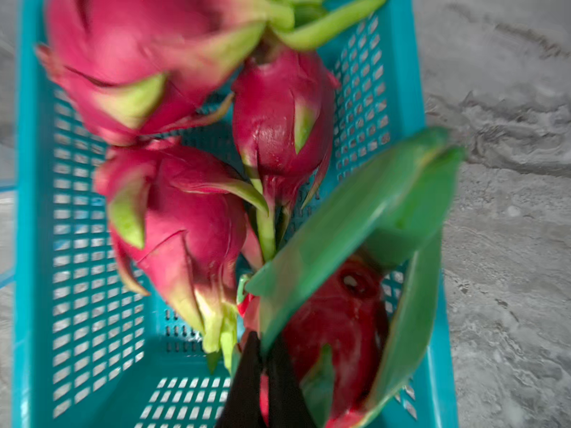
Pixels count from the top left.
Estimate the depth separation of the basket at (34, 222) relative to the spot at pixel (143, 45).
About 0.034m further away.
What is the depth value of the spot at pixel (395, 81)?
Somewhere near 0.155m.
Is the spot at pixel (159, 340) located more distant from the camera compared to the spot at pixel (120, 366)?
yes
Give me the range from the camera to the spot at pixel (168, 362).
Somewhere near 0.234m.
